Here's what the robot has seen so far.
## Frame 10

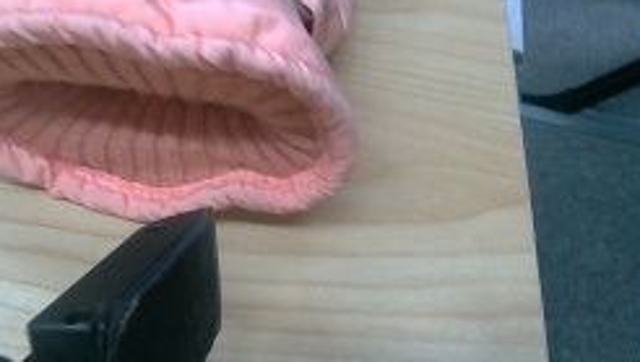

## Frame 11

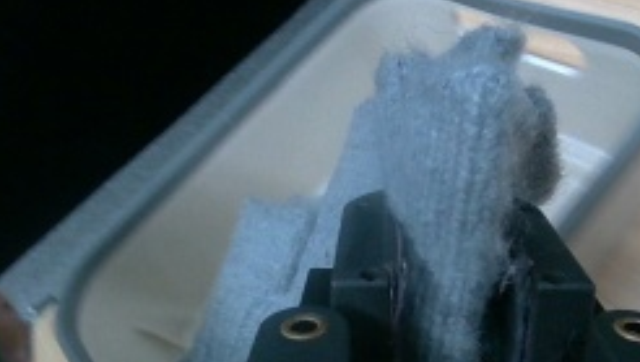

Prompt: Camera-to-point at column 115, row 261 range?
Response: 310 mm

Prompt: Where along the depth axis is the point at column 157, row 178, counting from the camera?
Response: 322 mm

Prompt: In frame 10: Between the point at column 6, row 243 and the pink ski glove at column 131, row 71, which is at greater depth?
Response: the point at column 6, row 243

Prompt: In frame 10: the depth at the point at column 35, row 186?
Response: 155 mm

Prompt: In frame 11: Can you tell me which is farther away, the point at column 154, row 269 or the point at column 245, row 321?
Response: the point at column 154, row 269

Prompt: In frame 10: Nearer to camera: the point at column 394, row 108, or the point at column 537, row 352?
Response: the point at column 537, row 352

